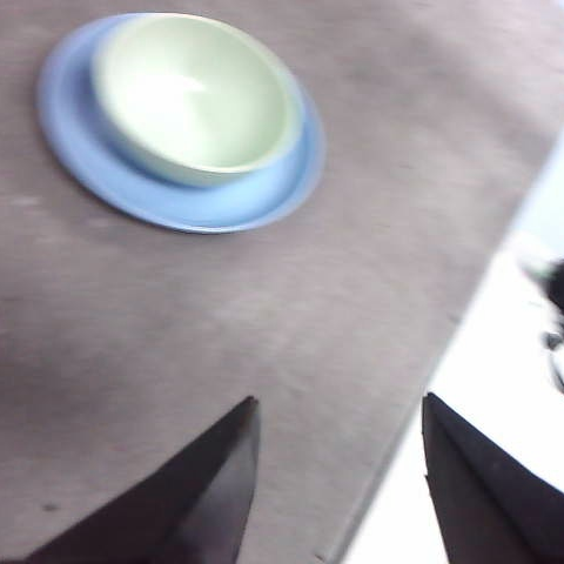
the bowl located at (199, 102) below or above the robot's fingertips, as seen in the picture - Above.
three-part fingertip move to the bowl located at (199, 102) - Left: 0.118 meters, up: 0.056 meters and forward: 0.357 meters.
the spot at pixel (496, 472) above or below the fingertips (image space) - Below.
